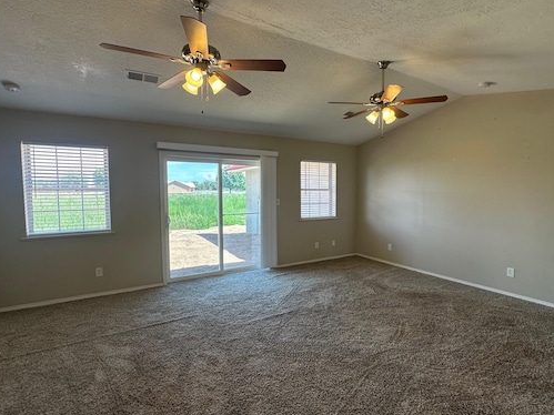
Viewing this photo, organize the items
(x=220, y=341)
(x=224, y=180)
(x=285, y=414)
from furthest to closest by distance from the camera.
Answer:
(x=224, y=180) → (x=220, y=341) → (x=285, y=414)

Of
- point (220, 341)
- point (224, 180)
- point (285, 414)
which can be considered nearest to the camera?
point (285, 414)

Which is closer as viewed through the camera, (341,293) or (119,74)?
(119,74)

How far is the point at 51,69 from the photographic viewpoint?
3.06m

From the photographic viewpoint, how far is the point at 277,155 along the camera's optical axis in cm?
565

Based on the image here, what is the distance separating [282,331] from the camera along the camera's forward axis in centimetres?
327

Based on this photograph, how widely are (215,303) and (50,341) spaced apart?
5.55 feet

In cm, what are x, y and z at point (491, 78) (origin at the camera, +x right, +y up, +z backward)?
(246, 148, -350)

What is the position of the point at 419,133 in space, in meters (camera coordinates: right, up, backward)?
(2.43, 1.26, -5.26)

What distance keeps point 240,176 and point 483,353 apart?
4156mm

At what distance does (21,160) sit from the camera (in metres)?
3.91

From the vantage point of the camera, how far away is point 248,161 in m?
5.46

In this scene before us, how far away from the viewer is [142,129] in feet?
15.0

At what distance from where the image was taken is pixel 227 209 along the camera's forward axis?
17.6 ft

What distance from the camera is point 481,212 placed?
448 centimetres

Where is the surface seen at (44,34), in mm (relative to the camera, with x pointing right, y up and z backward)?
(-1846, 1377, -2584)

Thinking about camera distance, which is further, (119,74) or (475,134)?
(475,134)

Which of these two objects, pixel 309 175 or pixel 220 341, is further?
pixel 309 175

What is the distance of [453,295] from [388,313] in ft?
4.03

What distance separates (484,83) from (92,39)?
4.22 m

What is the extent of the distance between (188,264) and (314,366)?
3.10 m

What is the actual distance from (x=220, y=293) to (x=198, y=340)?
1.33 meters

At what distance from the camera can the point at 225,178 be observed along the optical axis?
5.33 meters
